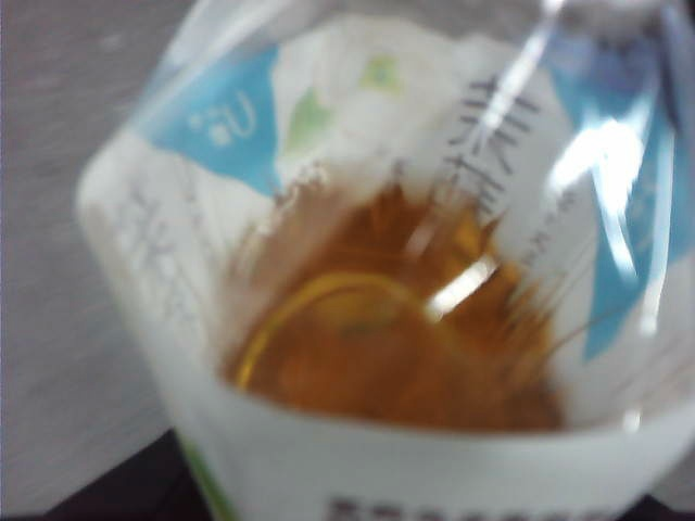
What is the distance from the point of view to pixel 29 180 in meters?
0.393

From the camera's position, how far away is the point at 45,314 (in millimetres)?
350

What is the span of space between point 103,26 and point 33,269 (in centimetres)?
22.1

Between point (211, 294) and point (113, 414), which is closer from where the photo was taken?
point (211, 294)

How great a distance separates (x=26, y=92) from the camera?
1.391 ft

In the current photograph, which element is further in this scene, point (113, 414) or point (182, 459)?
point (113, 414)

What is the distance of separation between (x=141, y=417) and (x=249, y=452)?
275 millimetres

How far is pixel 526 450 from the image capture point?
80mm

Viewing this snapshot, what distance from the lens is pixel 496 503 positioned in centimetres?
7.3

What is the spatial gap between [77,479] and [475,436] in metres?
0.314

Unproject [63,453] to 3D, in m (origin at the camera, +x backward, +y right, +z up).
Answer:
(-0.316, -0.187, -0.123)

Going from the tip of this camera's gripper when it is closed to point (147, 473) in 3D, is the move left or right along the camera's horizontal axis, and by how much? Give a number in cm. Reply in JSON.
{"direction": "left", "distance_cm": 3.3}

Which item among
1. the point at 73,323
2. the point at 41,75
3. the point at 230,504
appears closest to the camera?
the point at 230,504

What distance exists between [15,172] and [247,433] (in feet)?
1.394

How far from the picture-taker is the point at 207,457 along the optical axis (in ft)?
0.256

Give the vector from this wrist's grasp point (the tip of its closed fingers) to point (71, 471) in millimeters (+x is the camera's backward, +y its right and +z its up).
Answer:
(-189, -180, -103)

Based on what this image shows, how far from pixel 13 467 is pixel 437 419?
0.284 meters

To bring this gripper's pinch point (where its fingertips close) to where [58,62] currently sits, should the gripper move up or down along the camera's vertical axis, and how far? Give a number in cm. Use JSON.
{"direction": "up", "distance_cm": 20.2}

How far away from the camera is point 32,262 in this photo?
36.7 cm

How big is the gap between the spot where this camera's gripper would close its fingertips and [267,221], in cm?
14.8

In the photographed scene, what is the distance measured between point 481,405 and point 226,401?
0.168 feet

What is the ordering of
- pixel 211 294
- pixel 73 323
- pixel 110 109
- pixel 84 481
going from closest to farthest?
pixel 211 294 < pixel 84 481 < pixel 73 323 < pixel 110 109

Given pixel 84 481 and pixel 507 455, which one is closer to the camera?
pixel 507 455

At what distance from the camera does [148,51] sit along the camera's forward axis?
411 millimetres

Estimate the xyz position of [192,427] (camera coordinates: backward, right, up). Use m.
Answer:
(-0.085, -0.028, -0.029)

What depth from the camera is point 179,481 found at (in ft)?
0.250

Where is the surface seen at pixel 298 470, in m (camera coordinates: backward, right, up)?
(-0.065, -0.008, -0.028)
